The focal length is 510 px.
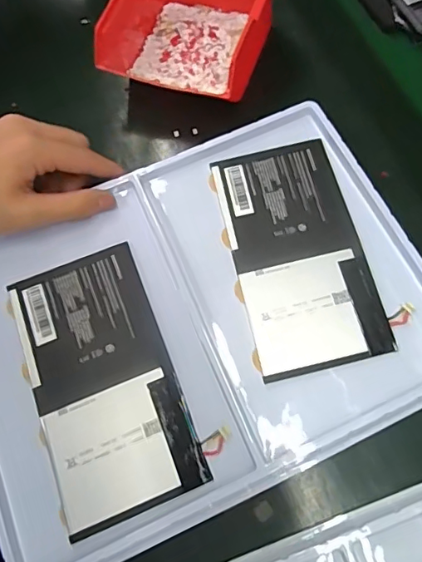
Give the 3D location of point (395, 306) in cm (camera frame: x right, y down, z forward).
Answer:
(12.7, 1.7, 34.7)

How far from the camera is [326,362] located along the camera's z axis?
0.339 meters

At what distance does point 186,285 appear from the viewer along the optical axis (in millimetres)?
368

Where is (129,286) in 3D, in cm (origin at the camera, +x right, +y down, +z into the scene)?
(-5.9, 0.3, 37.0)

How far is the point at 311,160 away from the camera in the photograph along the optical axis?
15.36 inches

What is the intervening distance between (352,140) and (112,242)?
0.214m

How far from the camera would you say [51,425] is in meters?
0.343

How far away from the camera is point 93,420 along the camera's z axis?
0.342 metres

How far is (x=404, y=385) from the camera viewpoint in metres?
0.330

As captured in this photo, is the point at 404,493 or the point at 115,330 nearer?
the point at 404,493

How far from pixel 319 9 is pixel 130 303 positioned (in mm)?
335

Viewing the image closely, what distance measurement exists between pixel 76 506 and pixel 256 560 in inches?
4.50

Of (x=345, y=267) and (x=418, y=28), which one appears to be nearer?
(x=345, y=267)

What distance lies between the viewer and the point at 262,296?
36.0 centimetres

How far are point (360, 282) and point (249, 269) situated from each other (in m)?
0.079

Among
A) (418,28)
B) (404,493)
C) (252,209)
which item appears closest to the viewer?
(404,493)

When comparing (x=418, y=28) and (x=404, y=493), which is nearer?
(x=404, y=493)

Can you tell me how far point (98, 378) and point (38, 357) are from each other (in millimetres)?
45

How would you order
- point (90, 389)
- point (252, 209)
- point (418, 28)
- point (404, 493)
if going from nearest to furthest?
1. point (404, 493)
2. point (90, 389)
3. point (252, 209)
4. point (418, 28)

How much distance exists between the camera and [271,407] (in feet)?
1.111

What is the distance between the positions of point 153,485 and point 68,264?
16.3 centimetres

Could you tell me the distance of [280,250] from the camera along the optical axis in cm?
36.8

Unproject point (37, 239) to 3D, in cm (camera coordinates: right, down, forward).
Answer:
(-13.0, -3.2, 38.8)
